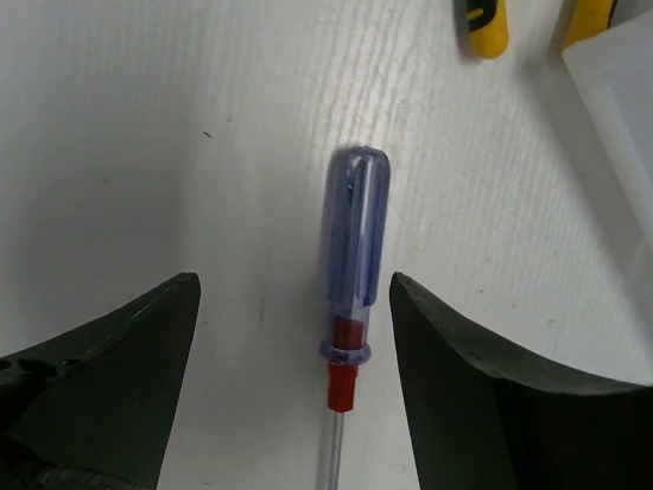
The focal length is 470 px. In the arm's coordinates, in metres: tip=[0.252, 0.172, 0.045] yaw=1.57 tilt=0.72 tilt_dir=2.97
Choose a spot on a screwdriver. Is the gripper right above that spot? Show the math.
Screwdriver: pixel (356, 237)
Going straight down, the gripper lands at: (282, 259)
Error right in the picture ≈ 0.026 m
Error up in the picture ≈ 0.011 m
Picture right, in the arm's axes = (cos(yaw), sin(yaw)) = (cos(1.57), sin(1.57)) = (0.001, 1.000)
Picture up, in the arm's axes = (-sin(yaw), cos(yaw)) = (-1.000, 0.001)
Move = error right · picture right + error up · picture up = 0.026 · (0.001, 1.000) + 0.011 · (-1.000, 0.001) = (-0.011, 0.026) m
Target = tip + move = (0.252, 0.172) + (-0.011, 0.026) = (0.241, 0.198) m
Length of the move = √((-0.011)² + 0.026²) = 0.028 m
Lined up (within 0.02 m)? 0.028 ≥ 0.02, so no
